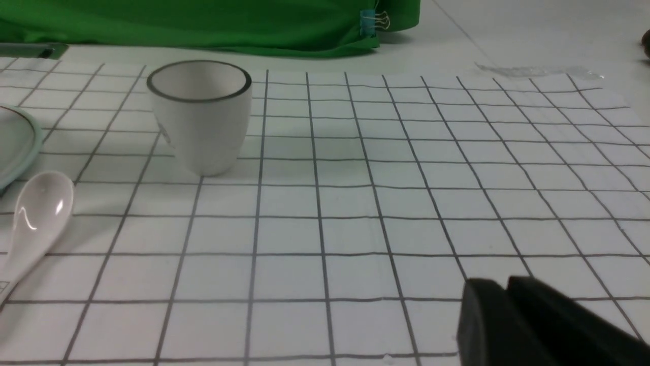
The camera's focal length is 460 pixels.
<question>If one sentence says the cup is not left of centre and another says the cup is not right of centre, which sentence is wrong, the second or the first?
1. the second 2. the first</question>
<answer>2. the first</answer>
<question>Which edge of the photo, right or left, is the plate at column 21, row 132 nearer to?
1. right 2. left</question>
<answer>2. left</answer>
